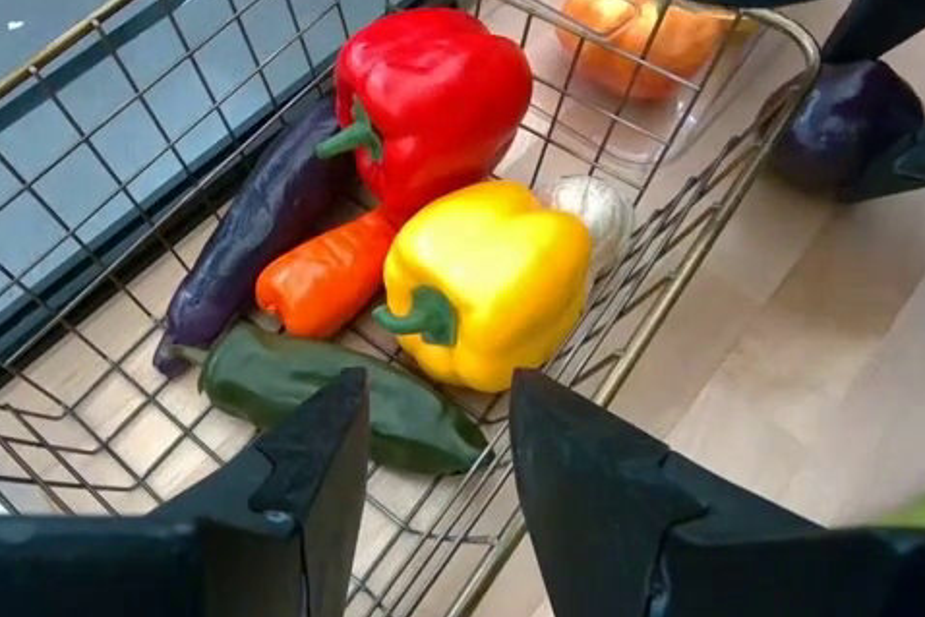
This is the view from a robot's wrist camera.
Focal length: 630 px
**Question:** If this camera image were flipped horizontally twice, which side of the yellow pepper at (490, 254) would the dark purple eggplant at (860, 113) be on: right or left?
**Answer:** right

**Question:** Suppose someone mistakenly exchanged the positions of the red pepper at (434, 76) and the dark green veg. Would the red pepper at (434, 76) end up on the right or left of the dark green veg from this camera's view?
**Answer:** left

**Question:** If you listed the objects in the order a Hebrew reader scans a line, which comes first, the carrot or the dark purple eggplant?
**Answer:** the dark purple eggplant

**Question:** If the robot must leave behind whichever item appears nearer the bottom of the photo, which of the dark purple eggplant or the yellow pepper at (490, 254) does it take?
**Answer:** the dark purple eggplant

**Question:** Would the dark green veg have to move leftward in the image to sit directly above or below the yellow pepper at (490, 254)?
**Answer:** no

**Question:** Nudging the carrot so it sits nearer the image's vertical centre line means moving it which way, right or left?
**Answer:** right

